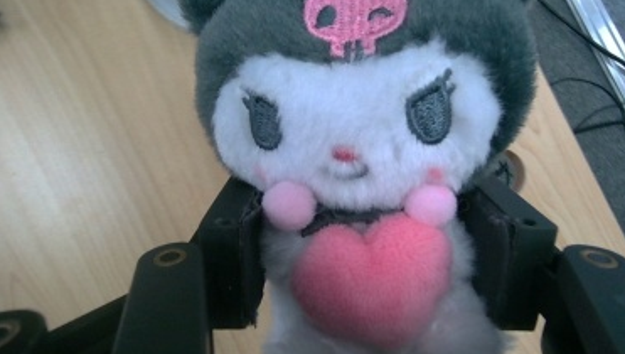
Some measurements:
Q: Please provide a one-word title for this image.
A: Plushie
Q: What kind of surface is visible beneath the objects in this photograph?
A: The surface is a light brown, wood-grained tabletop.
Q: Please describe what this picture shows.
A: A plush character with a white face, a dark grey hood bearing a pink skull, and a pink heart on its front is positioned between the black fingers of a gripper.
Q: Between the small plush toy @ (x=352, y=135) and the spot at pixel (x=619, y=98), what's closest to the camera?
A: The small plush toy @ (x=352, y=135), I think.
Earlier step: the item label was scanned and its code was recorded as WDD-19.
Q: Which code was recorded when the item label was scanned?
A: The recorded code was WDD-19.
